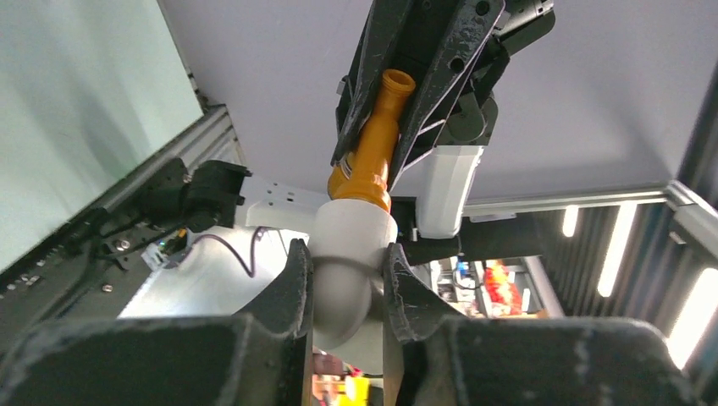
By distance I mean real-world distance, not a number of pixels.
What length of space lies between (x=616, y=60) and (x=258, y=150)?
71.9cm

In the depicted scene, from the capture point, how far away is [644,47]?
0.617m

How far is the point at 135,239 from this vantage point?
484mm

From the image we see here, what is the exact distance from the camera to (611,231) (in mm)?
3177

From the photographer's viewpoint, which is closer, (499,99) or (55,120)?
(55,120)

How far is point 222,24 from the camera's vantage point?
0.668m

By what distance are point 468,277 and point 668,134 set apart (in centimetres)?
399.9

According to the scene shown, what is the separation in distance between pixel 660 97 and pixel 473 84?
1.901 feet

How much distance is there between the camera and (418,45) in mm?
222

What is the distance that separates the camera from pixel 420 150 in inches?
9.47

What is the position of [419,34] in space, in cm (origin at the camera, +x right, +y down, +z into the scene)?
(3.5, -10.3, 22.0)

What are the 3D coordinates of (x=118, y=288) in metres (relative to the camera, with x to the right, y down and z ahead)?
(-0.307, 0.108, 0.457)

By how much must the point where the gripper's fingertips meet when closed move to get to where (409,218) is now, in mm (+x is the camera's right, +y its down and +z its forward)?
(72, 4, 379)

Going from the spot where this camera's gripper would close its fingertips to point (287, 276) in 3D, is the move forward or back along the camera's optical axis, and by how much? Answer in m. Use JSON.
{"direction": "back", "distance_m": 0.049}

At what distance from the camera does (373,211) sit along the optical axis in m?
0.147

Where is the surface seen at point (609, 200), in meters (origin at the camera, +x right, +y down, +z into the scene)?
(0.539, -0.007, 0.785)

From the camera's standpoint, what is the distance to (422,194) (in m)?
0.450

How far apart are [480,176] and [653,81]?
34.2 centimetres

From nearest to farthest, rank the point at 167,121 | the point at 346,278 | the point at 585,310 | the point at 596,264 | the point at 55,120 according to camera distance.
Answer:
the point at 346,278 → the point at 55,120 → the point at 167,121 → the point at 596,264 → the point at 585,310

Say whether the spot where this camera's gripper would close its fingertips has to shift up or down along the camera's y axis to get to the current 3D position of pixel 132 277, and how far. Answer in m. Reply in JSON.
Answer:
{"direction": "down", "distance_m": 0.080}

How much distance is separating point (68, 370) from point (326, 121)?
2.485ft

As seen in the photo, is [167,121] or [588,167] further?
[588,167]

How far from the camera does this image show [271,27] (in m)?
0.665

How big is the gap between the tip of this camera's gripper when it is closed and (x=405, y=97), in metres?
0.105

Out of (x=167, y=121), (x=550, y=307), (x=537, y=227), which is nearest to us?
(x=167, y=121)

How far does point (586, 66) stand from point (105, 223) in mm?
791

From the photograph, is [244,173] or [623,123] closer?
[244,173]
